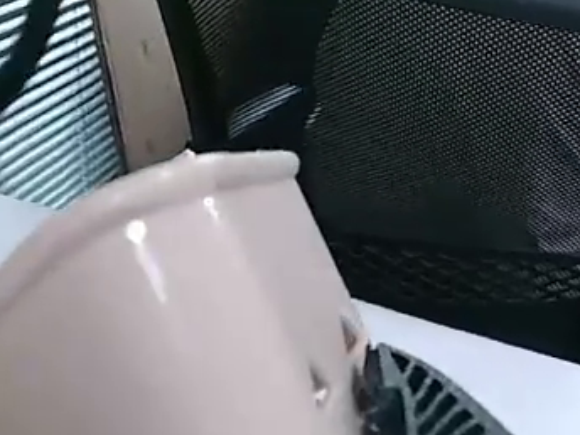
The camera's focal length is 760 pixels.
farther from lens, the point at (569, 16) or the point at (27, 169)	the point at (27, 169)
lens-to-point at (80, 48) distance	103 centimetres
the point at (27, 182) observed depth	98 centimetres
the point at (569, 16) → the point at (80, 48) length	71 centimetres
